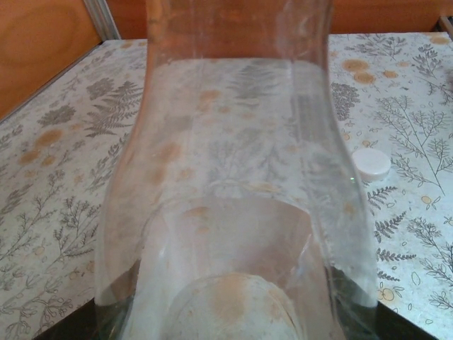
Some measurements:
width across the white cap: 0.034 meters
